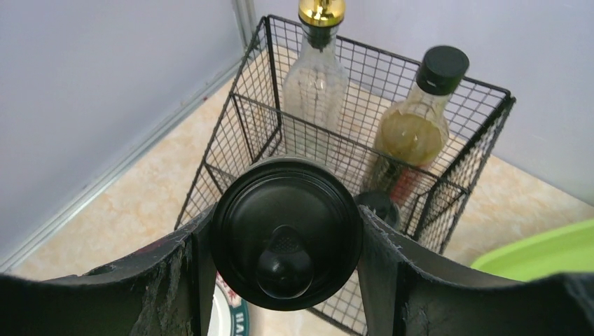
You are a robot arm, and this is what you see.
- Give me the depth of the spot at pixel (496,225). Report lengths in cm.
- 44.4 cm
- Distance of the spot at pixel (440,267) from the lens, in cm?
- 7.7 cm
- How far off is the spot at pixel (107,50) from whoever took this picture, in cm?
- 45.0 cm
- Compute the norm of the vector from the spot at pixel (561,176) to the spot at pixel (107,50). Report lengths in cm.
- 70.9 cm
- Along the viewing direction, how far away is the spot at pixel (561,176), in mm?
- 451 mm
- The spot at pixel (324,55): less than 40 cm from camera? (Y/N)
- Y
